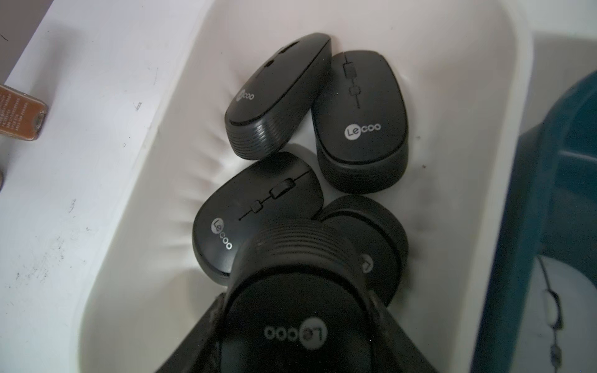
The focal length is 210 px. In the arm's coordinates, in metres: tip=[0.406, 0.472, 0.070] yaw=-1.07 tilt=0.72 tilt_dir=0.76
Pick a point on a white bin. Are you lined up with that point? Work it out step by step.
White bin: at (151, 180)
Where the gripper would land, going straight down: (297, 303)
Error right in the image ≈ -0.080 m
Error up in the image ≈ 0.054 m
Image right, in the arm's axes = (cos(yaw), sin(yaw)) = (cos(-1.07), sin(-1.07)) = (0.480, -0.877)
Image up, in the arm's axes = (-sin(yaw), cos(yaw)) = (0.877, 0.480)
Move = error right × image right + error up × image up = -0.080 × (0.480, -0.877) + 0.054 × (0.877, 0.480) = (0.009, 0.096) m
Target = tip + move = (0.406, 0.472) + (0.009, 0.096) = (0.415, 0.568) m
Length of the move = √(0.009² + 0.096²) = 0.096 m
Lined up (within 0.02 m)? 0.096 ≥ 0.02, so no
